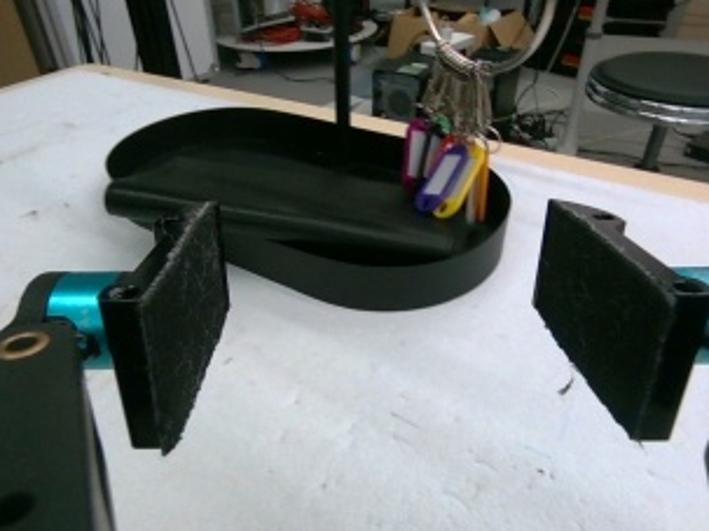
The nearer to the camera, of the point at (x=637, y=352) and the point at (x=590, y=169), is the point at (x=637, y=352).
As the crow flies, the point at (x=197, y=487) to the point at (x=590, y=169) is 0.361m.
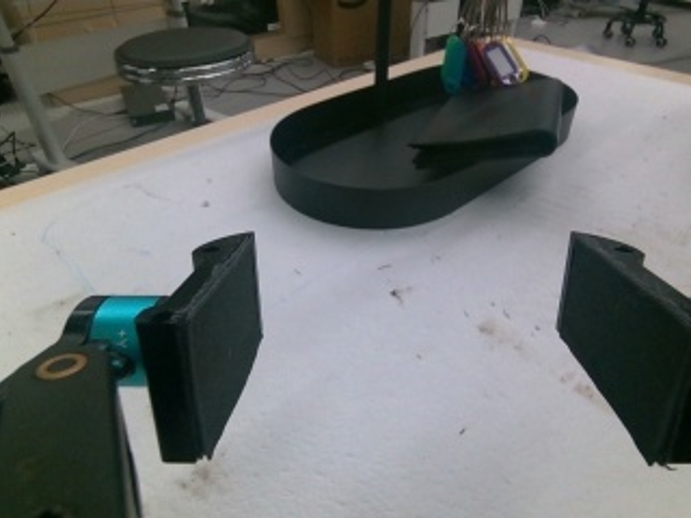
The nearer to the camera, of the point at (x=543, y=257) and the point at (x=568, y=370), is the point at (x=568, y=370).
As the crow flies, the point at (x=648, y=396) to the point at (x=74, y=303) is 0.265m.
